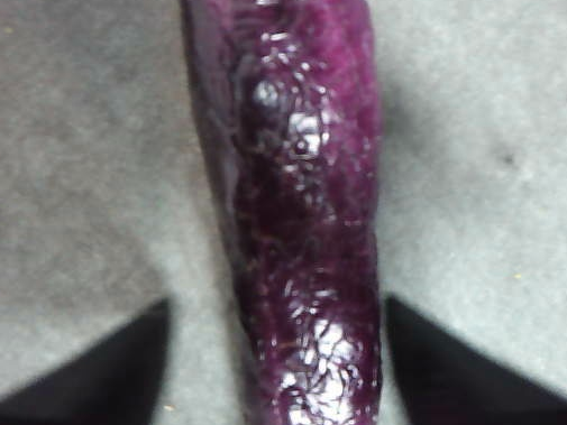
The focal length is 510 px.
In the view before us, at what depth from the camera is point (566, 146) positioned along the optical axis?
14.7 centimetres

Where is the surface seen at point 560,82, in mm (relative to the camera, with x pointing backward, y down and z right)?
(-144, -36, 77)

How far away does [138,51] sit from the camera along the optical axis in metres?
0.131

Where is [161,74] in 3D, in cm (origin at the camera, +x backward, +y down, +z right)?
(-13.2, -3.6, -3.2)

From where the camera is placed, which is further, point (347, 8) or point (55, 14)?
point (55, 14)

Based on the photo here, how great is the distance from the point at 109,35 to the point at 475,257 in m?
0.117

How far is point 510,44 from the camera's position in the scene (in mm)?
141

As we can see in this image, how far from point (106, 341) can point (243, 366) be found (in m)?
0.035

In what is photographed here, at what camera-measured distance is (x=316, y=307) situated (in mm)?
114

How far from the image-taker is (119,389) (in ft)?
0.300

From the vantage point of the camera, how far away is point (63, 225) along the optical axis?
0.135 meters

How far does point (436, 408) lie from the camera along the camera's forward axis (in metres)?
0.095

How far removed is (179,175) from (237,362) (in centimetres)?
5.6

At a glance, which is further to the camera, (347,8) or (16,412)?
(347,8)

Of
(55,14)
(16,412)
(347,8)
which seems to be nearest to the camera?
(16,412)

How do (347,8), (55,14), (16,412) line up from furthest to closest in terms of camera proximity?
(55,14) → (347,8) → (16,412)

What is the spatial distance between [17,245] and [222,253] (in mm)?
54

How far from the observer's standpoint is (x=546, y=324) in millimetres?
153

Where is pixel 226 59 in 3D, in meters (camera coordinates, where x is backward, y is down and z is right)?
(-0.099, -0.030, -0.011)

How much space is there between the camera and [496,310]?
0.496ft

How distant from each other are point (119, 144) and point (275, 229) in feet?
0.174

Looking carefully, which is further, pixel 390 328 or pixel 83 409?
pixel 390 328

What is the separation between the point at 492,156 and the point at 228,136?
81mm
